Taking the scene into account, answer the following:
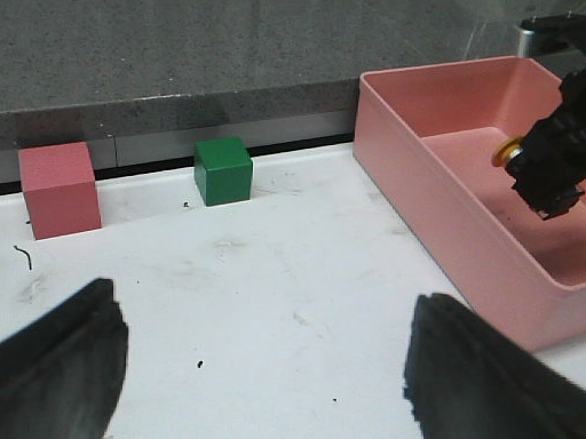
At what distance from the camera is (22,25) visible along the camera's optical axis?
60.6 centimetres

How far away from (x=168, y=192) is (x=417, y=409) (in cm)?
50.0

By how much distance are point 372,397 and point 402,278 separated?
13.0 centimetres

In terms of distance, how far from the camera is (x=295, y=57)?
24.74 inches

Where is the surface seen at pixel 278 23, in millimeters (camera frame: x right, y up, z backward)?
(-18, 244, -688)

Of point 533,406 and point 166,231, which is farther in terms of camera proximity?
point 166,231

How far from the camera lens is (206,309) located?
0.480 meters

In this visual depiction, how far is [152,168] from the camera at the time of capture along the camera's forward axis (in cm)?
60.4

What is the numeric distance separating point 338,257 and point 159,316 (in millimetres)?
176

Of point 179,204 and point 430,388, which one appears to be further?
point 179,204

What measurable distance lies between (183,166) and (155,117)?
0.261 feet

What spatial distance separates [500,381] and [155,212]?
1.652 ft

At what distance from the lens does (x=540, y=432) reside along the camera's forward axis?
7.4 centimetres

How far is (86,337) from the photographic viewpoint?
0.091 m

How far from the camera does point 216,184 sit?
0.556m

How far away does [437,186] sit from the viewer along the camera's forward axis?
20.22 inches

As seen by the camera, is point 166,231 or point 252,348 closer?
point 252,348

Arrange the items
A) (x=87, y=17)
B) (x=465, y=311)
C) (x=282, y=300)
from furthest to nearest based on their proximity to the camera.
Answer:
(x=87, y=17), (x=282, y=300), (x=465, y=311)

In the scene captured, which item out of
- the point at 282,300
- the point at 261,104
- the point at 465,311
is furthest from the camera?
the point at 261,104

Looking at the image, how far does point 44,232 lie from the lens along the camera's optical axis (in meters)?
0.508

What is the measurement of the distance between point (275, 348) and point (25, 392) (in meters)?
0.396

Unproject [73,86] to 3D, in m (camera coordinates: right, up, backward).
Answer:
(-0.211, 0.128, -0.532)

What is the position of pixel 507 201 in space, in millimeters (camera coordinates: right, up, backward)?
(237, 20, -631)
